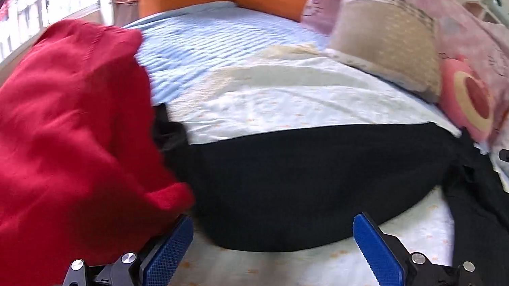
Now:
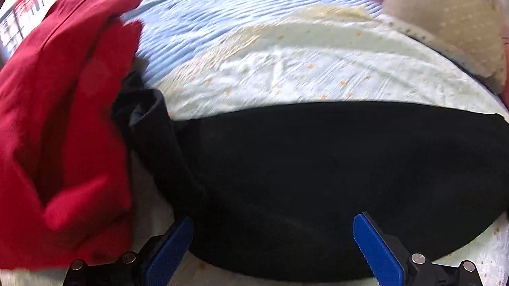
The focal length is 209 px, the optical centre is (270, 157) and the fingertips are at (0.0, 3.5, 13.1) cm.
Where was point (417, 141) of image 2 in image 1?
[357, 152]
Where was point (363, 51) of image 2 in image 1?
[313, 87]
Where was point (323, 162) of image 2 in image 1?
[293, 170]
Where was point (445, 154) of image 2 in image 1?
[380, 158]
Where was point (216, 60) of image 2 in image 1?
[201, 98]
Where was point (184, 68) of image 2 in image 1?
[176, 104]
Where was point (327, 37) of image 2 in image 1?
[284, 76]
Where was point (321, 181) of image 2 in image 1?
[293, 183]
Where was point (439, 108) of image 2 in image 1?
[376, 125]
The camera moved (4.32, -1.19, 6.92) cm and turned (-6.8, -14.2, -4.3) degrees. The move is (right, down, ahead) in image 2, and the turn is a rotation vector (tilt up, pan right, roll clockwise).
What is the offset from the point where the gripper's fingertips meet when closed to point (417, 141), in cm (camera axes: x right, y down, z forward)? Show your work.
In image 1: (357, 152)
Lens distortion: too large to triangulate
Depth ≈ 16.1 cm
Right of the camera ≈ 13.9 cm
Down from the camera ≈ -1.5 cm
Offset = (right, down, depth) - fingertips = (13.9, -1.5, 16.1) - (0.0, 3.5, 13.1) = (13.9, -5.0, 3.0) cm
If I closed now, would that point be between the fingertips? no
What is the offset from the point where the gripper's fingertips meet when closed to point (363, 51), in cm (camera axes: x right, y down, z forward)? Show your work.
In image 1: (313, 87)
Lens distortion: too large to triangulate
Depth ≈ 25.0 cm
Right of the camera ≈ 13.4 cm
Down from the camera ≈ -15.2 cm
Offset = (right, down, depth) - fingertips = (13.4, -15.2, 25.0) - (0.0, 3.5, 13.1) = (13.4, -18.7, 11.9) cm
If I closed now, would that point be between the fingertips? no
